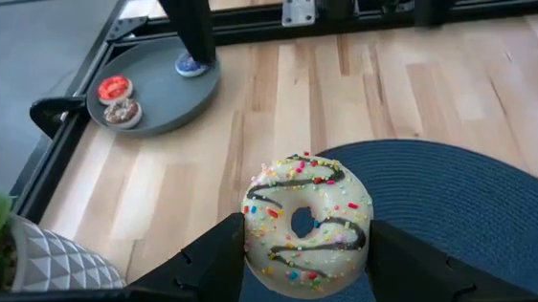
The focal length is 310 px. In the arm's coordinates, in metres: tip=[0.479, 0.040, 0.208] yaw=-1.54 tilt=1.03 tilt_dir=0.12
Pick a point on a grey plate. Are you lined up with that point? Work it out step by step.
Grey plate: at (167, 91)
Spot straight below the gripper: (307, 229)
Error right in the image ≈ -0.197 m
Error up in the image ≈ 0.319 m
Image right, in the arm's axes = (cos(yaw), sin(yaw)) = (cos(-1.54), sin(-1.54)) = (0.031, -1.000)
Image up, in the arm's axes = (-sin(yaw), cos(yaw)) = (1.000, 0.031)
Move = error right × image right + error up × image up = -0.197 × (0.031, -1.000) + 0.319 × (1.000, 0.031) = (0.313, 0.207) m
Goal = tip + move = (0.479, 0.040) + (0.313, 0.207) = (0.792, 0.247) m
Distance to move = √(0.313² + 0.207²) = 0.375 m
Lined up (within 0.02 m)? 0.375 ≥ 0.02, so no
